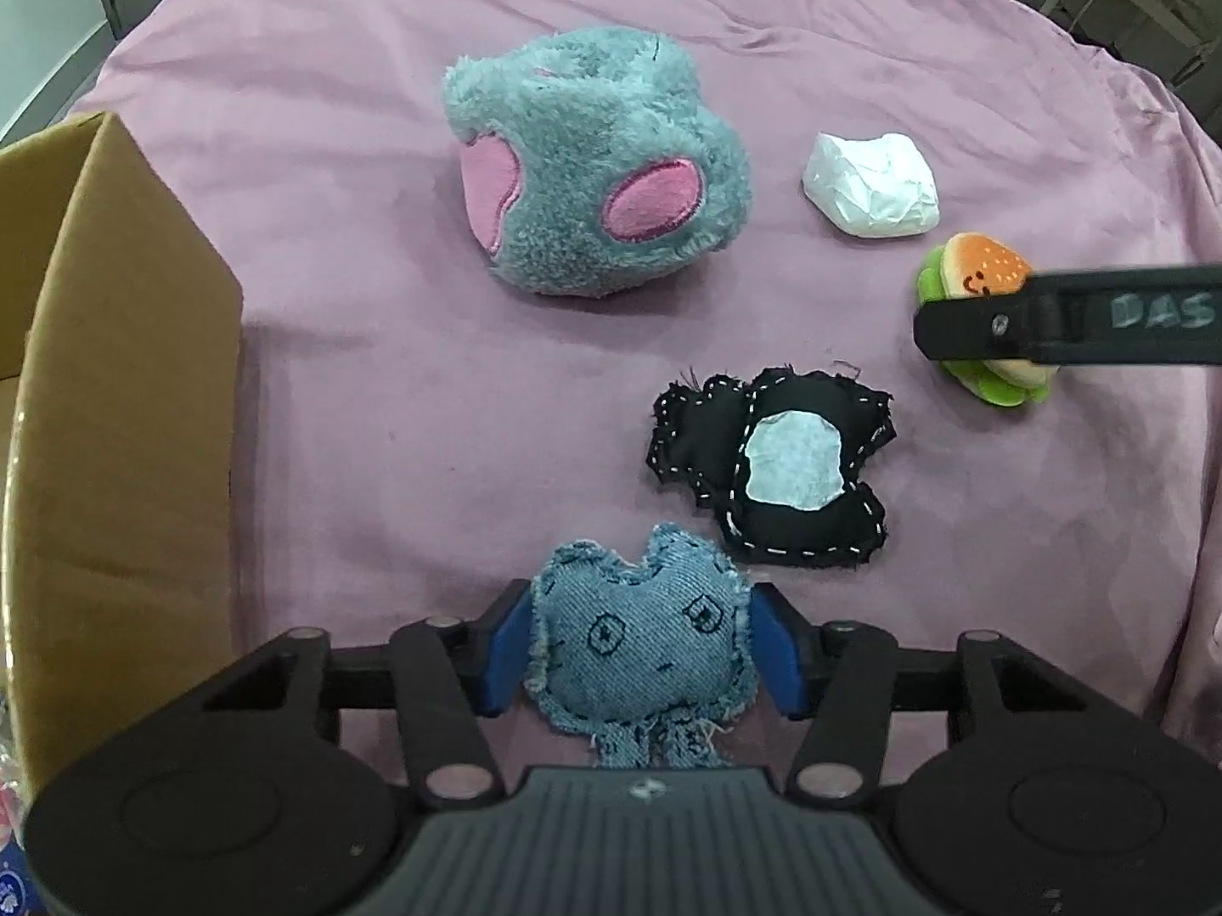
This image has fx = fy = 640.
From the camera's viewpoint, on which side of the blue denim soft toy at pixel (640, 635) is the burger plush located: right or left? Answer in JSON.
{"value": "right"}
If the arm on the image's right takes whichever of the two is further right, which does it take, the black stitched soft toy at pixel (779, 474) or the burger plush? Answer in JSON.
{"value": "the burger plush"}
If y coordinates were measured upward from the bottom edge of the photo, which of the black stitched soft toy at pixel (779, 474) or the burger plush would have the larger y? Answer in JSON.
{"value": "the burger plush"}
